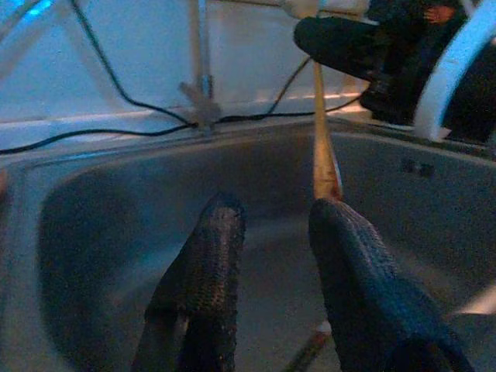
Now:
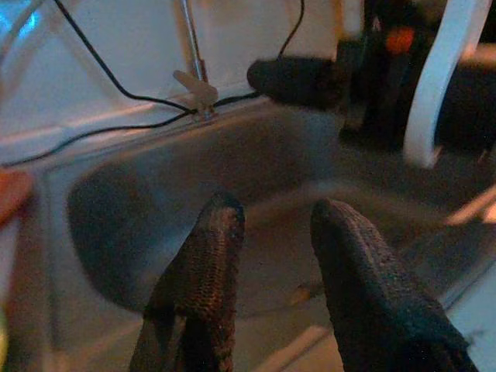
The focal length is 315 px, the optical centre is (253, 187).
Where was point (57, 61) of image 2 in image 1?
[58, 52]
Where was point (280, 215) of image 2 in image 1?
[269, 244]
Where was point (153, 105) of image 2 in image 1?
[152, 112]
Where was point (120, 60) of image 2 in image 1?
[125, 61]
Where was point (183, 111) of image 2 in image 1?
[183, 124]
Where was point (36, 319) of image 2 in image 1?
out of view
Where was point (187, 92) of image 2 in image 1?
[189, 105]
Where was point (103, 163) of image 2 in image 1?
[90, 167]
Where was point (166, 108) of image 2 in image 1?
[166, 118]
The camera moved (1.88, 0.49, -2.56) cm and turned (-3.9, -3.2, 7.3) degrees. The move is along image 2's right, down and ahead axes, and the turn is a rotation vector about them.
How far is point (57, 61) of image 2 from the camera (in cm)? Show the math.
Same point in image 1: (58, 52)
Lens distortion: small
Corrected for the turn = (58, 52) rotated by (3.9, 3.2, -7.3) degrees = (60, 56)
Shift in y = 56 - 61 = -5 px, too small to triangulate
Estimated depth: about 42.2 cm
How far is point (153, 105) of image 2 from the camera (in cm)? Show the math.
Same point in image 1: (152, 112)
Lens distortion: small
Corrected for the turn = (152, 112) rotated by (3.9, 3.2, -7.3) degrees = (159, 103)
Shift in x = 159 - 153 = 6 px, too small to triangulate
Estimated depth: about 49.9 cm
